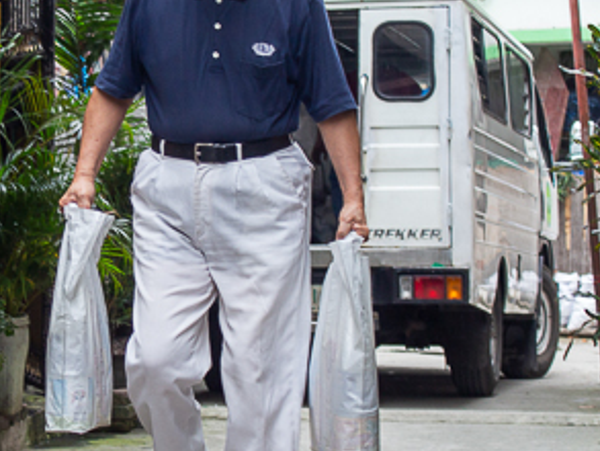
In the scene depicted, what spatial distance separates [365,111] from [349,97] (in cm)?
514

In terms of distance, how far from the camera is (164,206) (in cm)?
418

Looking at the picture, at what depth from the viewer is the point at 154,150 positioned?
426cm

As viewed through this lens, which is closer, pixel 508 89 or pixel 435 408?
pixel 435 408

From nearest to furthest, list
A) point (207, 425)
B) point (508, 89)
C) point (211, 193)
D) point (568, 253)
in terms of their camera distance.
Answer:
1. point (211, 193)
2. point (207, 425)
3. point (508, 89)
4. point (568, 253)

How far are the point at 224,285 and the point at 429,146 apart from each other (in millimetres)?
5312

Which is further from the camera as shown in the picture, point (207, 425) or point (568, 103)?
point (568, 103)

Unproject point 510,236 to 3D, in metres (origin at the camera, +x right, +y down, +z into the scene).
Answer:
(1.50, 0.08, 10.96)

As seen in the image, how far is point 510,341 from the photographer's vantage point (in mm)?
11871

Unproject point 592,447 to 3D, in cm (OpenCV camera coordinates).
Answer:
(136, 104, 724)

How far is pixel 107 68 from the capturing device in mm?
4350

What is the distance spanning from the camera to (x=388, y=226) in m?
9.25

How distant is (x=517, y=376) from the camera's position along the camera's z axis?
12.0m

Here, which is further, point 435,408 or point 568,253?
point 568,253

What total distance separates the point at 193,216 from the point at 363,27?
5.52m

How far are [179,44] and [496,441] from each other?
12.3 feet

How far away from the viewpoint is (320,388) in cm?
416

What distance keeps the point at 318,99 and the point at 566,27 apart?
1564 cm

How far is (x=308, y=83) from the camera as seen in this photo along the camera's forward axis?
4311 millimetres

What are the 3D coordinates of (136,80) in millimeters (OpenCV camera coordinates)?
(-481, -426, 4369)

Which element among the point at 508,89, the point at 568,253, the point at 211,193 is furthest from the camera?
the point at 568,253

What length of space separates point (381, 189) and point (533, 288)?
291 cm

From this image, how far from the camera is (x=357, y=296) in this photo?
13.6 feet
